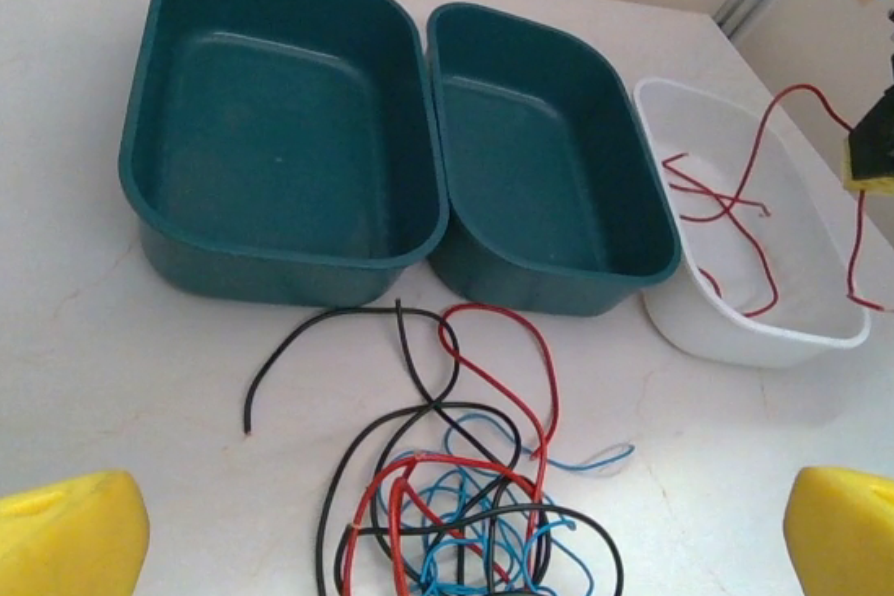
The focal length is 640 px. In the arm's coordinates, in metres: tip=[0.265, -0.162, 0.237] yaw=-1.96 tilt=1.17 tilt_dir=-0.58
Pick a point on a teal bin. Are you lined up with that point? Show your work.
Teal bin: pixel (562, 228)
Spot straight below the gripper: below the picture
Offset right in the picture ≈ 0.171 m
Offset up in the picture ≈ 0.286 m
Picture right, in the arm's axes = (cos(yaw), sin(yaw)) = (cos(-1.96), sin(-1.96)) = (-0.379, -0.925)
Picture up, in the arm's axes = (-sin(yaw), cos(yaw)) = (0.925, -0.379)
Move = offset right × picture right + offset up × picture up = 0.171 × (-0.379, -0.925) + 0.286 × (0.925, -0.379) = (0.200, -0.267) m
Goal = tip + move = (0.265, -0.162) + (0.200, -0.267) = (0.465, -0.429) m
Length of the move = √(0.200² + (-0.267)²) = 0.334 m
Lined up (within 0.02 m)? 0.334 ≥ 0.02, so no
